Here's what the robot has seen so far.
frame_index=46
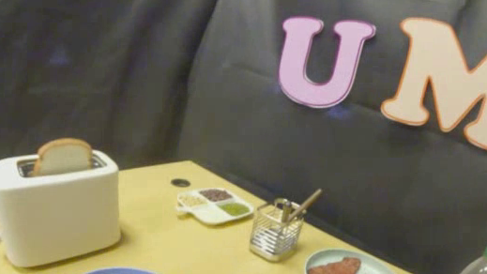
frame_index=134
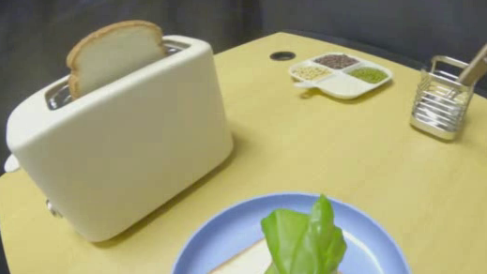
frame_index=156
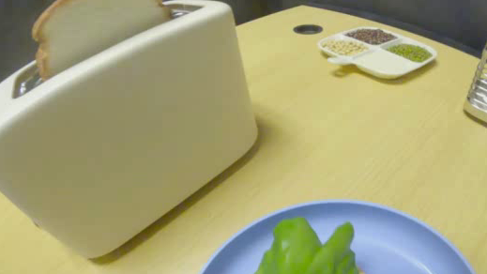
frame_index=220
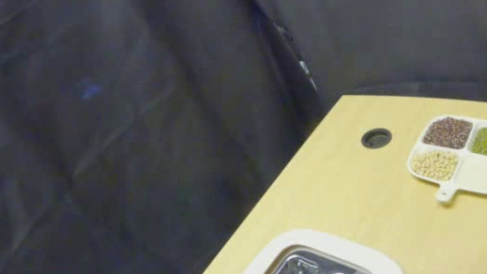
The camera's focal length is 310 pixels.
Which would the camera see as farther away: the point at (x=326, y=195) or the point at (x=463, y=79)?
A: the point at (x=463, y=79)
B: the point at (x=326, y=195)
A

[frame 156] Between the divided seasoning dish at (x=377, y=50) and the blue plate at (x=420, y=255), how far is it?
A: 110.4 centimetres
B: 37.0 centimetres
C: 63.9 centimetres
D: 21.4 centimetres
B

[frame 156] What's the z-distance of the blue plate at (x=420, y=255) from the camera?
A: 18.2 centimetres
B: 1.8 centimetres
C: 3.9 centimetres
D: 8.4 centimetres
A

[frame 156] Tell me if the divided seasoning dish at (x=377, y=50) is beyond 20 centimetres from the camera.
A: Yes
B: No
A

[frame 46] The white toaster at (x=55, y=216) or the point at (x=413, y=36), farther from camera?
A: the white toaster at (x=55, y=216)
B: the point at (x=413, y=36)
B

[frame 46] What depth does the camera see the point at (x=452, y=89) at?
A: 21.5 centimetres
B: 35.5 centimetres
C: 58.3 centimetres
C

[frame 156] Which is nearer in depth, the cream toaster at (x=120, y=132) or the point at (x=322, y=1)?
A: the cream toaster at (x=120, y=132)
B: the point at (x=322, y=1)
A

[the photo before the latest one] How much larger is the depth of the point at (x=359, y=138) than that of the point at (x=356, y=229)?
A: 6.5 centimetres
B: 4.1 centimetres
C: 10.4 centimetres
C

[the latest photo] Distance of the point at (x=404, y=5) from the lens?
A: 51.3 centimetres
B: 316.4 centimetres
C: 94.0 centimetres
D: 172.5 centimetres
A

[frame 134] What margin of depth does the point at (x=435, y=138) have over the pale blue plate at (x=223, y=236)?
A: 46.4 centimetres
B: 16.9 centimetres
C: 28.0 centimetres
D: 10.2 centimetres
D

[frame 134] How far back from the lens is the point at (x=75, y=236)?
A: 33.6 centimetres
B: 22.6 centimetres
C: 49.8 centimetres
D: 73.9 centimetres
A

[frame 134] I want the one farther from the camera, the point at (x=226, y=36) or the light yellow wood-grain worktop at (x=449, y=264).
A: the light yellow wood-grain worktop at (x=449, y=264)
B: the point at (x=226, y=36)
B

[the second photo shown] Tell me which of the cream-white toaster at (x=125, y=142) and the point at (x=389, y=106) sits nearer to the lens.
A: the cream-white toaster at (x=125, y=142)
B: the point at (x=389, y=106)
A

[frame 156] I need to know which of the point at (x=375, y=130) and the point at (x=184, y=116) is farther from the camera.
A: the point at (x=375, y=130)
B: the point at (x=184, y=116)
A

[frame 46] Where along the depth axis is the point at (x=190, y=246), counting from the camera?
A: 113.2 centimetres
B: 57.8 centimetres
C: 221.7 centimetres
B

